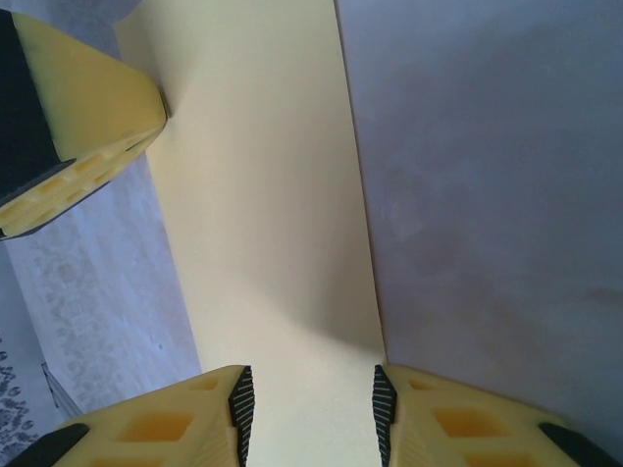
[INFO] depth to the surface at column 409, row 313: 82 mm.
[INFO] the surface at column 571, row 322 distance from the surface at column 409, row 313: 30 mm.
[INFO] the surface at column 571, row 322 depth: 61 mm.
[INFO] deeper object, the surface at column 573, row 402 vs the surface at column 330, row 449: The surface at column 330, row 449.
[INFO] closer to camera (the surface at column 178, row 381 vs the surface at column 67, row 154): The surface at column 67, row 154.
